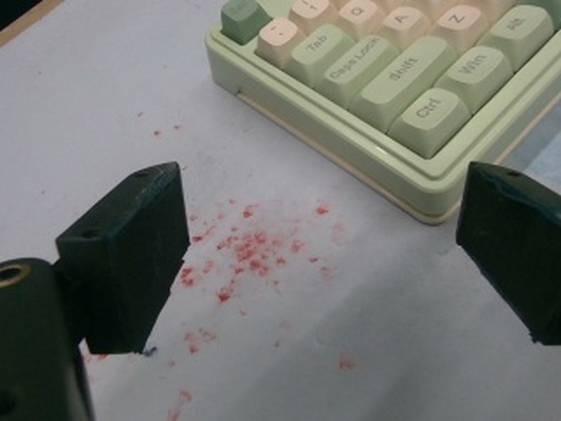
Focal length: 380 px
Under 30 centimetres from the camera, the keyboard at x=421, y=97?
yes
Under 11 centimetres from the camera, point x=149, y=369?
no
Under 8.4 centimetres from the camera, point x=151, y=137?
no
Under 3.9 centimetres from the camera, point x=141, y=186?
no
